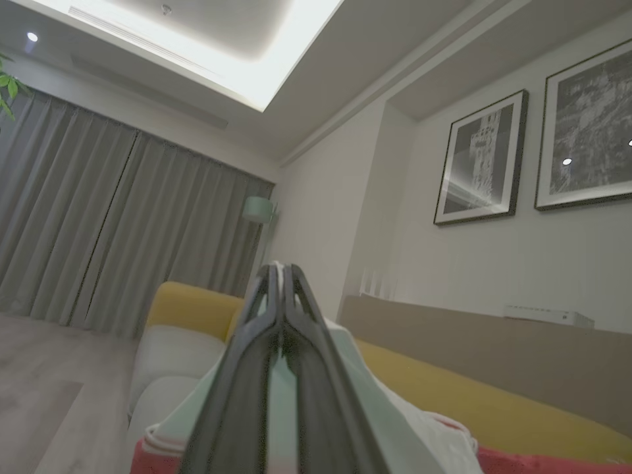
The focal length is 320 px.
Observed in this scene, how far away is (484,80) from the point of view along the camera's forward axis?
1.812 m

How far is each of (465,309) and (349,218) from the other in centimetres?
86.3

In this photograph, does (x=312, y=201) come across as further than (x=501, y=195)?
Yes

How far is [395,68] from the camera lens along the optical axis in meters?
2.102

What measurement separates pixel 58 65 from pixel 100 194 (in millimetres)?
1275

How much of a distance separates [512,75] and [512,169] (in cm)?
55.6

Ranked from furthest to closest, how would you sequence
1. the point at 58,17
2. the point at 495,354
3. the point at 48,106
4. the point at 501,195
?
the point at 48,106
the point at 58,17
the point at 501,195
the point at 495,354

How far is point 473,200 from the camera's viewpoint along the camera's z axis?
1607mm

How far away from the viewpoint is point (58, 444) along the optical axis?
1.039 metres

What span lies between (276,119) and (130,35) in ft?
4.557

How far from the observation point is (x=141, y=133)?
3.186 m

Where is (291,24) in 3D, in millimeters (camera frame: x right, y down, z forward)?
(-171, -1459, 2231)

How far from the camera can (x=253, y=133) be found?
3329 millimetres

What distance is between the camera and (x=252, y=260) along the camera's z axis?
3618 mm

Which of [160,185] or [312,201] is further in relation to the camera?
[160,185]

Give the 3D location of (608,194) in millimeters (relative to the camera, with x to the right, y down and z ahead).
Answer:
(956, -138, 1130)

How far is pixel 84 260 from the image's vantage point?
281.0 centimetres

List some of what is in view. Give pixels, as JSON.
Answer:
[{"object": "garment", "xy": [418, 428]}]
